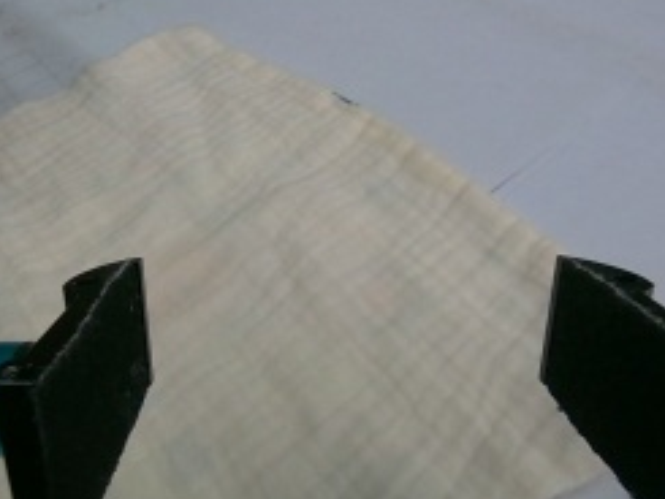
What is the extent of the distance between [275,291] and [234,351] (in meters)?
0.027

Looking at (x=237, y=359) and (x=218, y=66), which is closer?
(x=237, y=359)

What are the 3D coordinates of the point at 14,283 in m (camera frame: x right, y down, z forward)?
(-0.122, 0.013, 0.217)

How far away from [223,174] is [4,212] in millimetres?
97

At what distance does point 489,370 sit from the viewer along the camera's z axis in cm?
18.2

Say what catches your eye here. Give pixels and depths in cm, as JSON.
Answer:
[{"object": "cloth", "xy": [253, 221], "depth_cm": 23.1}]

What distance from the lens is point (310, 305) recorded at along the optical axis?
202 mm

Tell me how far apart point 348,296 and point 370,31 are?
0.171m

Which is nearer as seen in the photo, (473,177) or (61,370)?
(61,370)

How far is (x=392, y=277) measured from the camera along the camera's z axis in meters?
0.208

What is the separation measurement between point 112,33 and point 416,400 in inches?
10.98

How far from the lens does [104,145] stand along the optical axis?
0.885ft

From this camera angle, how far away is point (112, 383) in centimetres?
8.4

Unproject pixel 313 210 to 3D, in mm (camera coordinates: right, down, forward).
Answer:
(-8, -15, 232)

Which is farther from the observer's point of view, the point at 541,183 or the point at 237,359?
the point at 541,183

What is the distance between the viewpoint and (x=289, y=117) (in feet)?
0.891

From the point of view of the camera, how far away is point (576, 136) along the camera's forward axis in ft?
0.816

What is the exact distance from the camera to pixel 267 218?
0.757 feet
